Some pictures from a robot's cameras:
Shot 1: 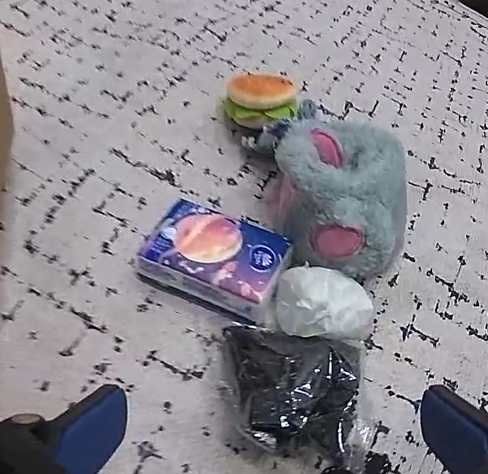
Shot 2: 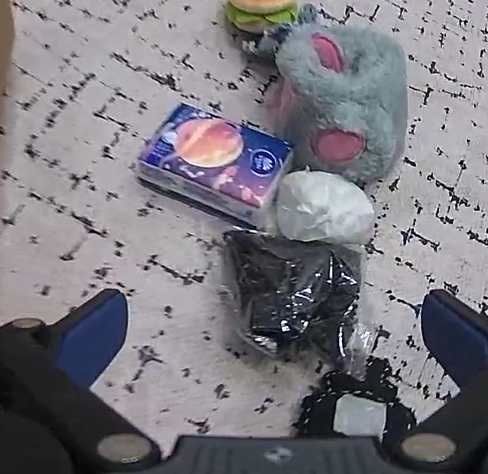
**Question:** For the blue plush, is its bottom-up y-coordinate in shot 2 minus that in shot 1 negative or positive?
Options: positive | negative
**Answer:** positive

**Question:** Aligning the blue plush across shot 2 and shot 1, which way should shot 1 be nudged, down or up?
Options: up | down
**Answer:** up

